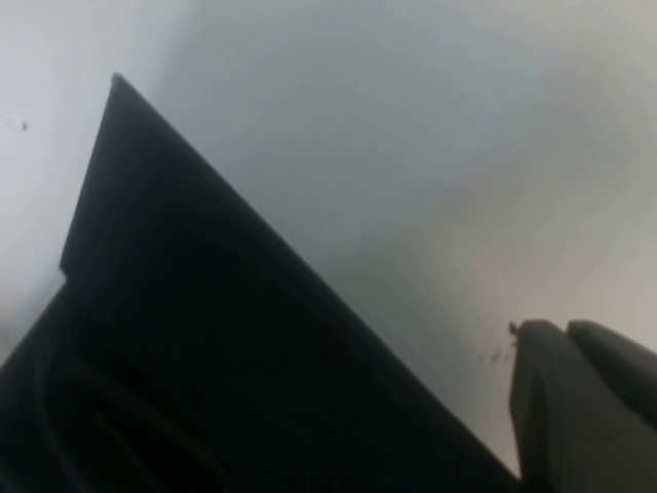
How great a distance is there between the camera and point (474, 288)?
0.179m

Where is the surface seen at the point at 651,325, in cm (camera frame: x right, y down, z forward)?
(8.5, 1.7, 16.4)

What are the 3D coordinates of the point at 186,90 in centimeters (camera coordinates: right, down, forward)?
(-4.9, -6.0, 22.1)

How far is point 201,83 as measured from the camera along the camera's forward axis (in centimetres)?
21.8

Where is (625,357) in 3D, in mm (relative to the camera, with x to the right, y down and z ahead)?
(45, 15, 94)

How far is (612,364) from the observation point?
0.091 m

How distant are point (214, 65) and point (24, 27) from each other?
0.306ft

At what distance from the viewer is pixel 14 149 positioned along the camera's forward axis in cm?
25.1

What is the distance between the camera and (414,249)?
0.186 meters

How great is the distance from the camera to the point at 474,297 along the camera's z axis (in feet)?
0.587

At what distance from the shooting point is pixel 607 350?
0.097 meters

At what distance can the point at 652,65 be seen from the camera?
16.4cm

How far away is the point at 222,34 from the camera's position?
0.217 m
